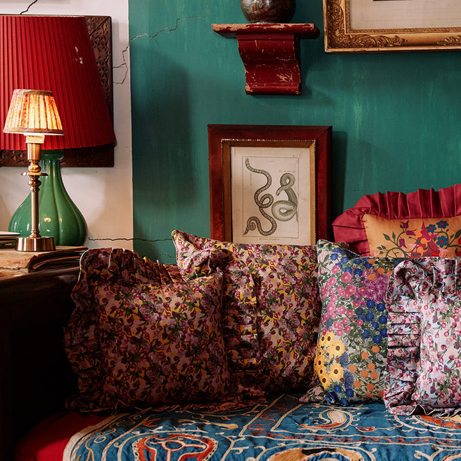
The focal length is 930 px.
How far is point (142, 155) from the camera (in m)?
2.95
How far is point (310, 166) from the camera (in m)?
2.86
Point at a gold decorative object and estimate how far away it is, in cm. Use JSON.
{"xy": [34, 130], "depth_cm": 253.0}
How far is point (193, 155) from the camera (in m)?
2.93
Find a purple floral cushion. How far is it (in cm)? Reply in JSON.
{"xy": [144, 334], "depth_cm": 233.4}
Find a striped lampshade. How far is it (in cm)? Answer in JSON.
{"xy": [41, 72], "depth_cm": 264.6}
